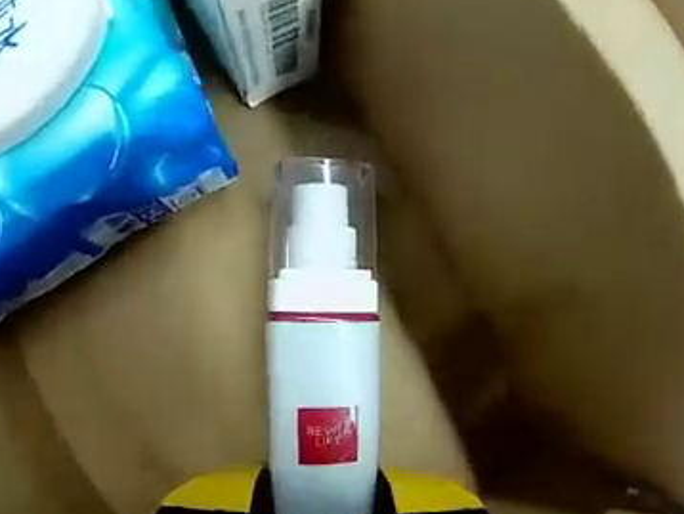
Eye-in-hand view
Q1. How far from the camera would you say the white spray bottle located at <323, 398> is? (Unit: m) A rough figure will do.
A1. ~0.09 metres.

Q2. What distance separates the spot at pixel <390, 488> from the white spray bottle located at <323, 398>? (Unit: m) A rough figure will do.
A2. ~0.03 metres.

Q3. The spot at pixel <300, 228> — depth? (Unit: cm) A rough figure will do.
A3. ~10 centimetres.

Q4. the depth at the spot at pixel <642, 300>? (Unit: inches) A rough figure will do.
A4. ~2 inches.

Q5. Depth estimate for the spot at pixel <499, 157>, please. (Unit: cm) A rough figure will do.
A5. ~8 centimetres.

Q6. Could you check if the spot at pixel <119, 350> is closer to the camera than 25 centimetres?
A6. Yes.

